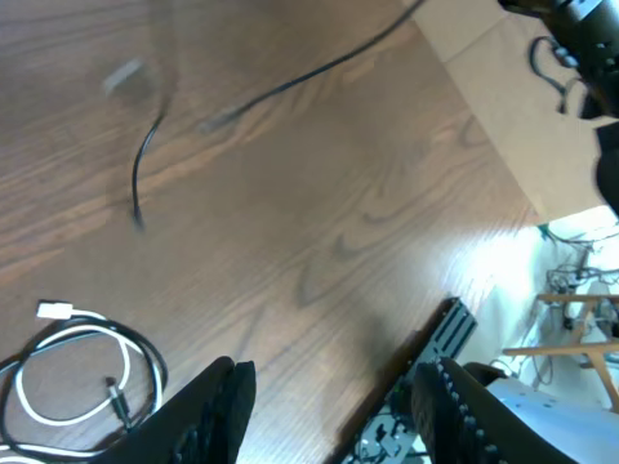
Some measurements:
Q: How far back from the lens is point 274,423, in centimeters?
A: 49.6 cm
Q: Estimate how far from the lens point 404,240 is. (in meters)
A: 0.668 m
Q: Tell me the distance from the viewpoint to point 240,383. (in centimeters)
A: 9.4 cm
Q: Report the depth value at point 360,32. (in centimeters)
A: 73.6 cm
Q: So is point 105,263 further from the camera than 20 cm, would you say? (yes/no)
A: yes
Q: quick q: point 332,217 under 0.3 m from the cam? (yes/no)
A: no
